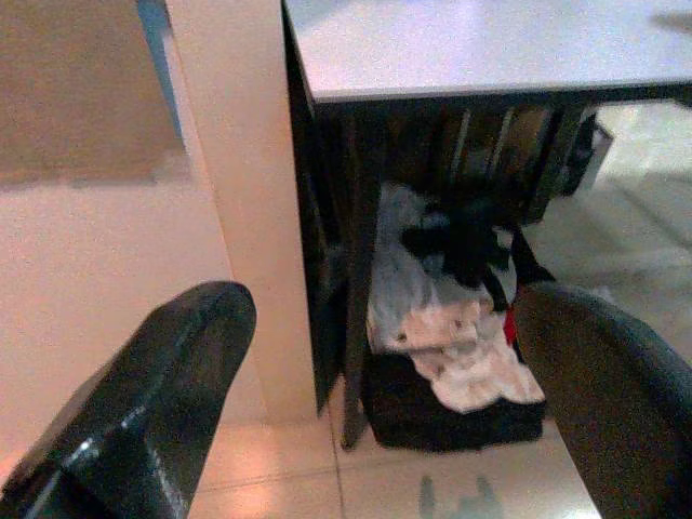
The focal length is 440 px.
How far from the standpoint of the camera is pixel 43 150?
0.414 m

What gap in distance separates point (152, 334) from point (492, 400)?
0.705 meters

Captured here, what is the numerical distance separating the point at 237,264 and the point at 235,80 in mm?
234

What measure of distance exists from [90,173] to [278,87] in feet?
0.699

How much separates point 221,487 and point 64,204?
583mm

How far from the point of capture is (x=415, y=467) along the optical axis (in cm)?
82.0

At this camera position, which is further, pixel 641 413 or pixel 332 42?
pixel 332 42

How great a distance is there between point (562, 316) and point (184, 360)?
0.070m

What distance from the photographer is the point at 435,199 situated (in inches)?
37.47

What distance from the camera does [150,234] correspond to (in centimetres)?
50.6

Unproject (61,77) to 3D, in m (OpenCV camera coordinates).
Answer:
(-0.242, -0.154, 0.367)

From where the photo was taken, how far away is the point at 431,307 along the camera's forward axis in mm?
752

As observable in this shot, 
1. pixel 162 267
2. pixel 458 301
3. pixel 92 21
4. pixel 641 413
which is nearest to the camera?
pixel 641 413

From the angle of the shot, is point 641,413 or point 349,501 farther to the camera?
point 349,501

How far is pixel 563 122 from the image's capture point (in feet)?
3.537

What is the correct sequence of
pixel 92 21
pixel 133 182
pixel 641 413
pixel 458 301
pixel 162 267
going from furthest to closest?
pixel 458 301, pixel 162 267, pixel 133 182, pixel 92 21, pixel 641 413

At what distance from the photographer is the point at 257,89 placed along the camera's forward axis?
0.399 meters

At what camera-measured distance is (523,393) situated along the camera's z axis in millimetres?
695

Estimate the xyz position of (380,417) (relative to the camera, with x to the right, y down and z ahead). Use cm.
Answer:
(6.0, 28.7, 78.5)

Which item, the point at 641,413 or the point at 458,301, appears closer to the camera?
the point at 641,413

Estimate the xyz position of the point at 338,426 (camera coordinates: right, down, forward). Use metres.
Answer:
(-0.015, 0.335, 0.868)

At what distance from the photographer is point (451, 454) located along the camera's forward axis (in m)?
0.837

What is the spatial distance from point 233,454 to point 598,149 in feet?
4.292
